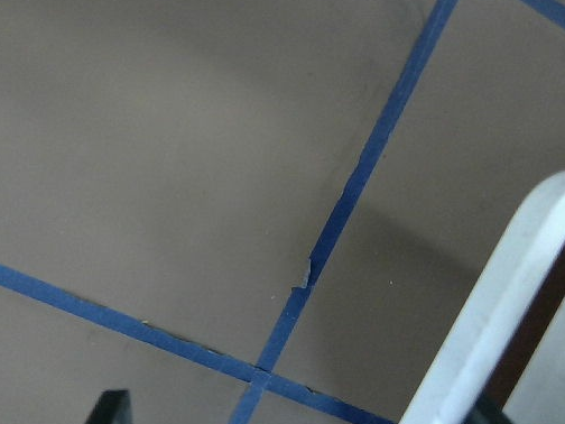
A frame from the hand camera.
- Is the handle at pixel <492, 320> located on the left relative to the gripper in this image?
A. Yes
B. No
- B
